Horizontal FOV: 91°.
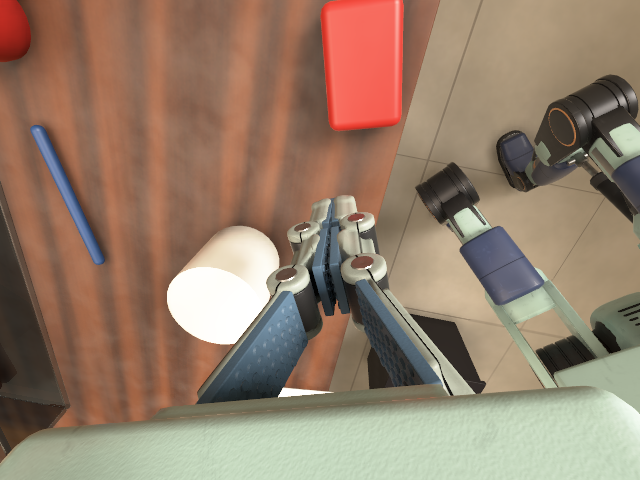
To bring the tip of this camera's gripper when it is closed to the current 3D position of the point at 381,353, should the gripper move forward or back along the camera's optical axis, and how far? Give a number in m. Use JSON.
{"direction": "back", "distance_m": 0.075}

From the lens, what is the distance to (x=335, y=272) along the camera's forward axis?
11.6cm

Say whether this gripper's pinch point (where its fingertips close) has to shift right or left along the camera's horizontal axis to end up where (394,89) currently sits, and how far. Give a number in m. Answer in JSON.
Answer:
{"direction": "right", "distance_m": 0.049}

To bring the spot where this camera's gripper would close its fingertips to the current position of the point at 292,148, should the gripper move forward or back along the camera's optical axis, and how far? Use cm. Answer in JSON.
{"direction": "forward", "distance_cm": 13.4}

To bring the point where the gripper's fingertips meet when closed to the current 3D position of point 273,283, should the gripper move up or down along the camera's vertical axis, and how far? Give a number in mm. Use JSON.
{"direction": "down", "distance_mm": 21}

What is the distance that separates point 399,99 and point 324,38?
7.2 cm

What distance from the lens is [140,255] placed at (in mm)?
376

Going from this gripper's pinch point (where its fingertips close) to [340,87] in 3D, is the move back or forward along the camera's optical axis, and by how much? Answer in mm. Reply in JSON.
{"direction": "forward", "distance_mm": 75}

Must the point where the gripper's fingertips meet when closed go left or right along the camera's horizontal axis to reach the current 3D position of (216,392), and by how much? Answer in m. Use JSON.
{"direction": "left", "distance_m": 0.033}

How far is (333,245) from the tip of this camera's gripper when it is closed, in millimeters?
43

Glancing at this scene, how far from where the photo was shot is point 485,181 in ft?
3.427

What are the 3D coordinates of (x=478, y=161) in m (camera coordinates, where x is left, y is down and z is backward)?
(-0.513, -0.254, -1.017)

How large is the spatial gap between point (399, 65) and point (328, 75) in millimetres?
54

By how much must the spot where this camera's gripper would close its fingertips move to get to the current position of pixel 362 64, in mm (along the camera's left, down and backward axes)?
(-23, -127, -67)

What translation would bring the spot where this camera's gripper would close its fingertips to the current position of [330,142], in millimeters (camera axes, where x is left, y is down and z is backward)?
(-1, -87, -128)

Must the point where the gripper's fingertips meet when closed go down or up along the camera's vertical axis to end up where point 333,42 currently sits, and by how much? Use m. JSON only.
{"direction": "up", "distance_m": 0.140}

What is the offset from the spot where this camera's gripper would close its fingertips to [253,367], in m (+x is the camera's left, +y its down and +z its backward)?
(0.027, 0.041, 0.084)

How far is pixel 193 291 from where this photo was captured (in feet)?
0.895

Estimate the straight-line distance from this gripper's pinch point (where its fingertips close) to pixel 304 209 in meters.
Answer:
0.166

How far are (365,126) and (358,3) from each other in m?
0.083
